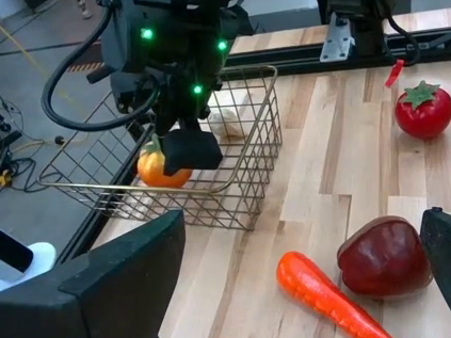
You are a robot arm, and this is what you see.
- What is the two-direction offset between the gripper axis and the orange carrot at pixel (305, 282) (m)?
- Move 0.020 meters right and 0.170 meters down.
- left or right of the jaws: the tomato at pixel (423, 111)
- Hmm, right.
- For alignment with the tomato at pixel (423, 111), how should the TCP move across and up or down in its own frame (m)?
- It's 0.176 meters right and 0.029 meters down.
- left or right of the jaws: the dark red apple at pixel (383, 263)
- Hmm, right.
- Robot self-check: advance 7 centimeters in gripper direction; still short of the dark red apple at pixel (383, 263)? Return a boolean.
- true
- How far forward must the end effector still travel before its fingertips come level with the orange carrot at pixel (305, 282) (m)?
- Around 0.184 meters forward.
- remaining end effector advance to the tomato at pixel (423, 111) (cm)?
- Close to 33.1 centimeters.
